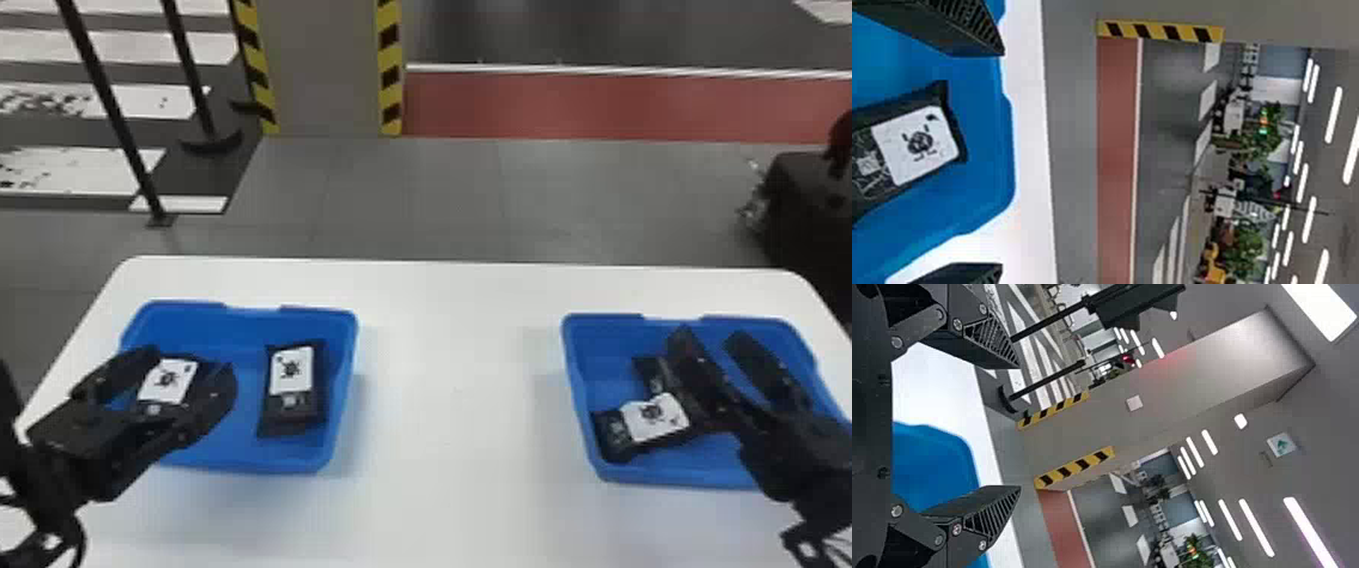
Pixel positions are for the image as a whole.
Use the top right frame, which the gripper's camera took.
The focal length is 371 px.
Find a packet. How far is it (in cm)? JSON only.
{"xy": [899, 150], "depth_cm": 31.7}
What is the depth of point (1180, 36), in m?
2.23
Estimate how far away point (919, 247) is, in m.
0.32
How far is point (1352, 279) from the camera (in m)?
5.33
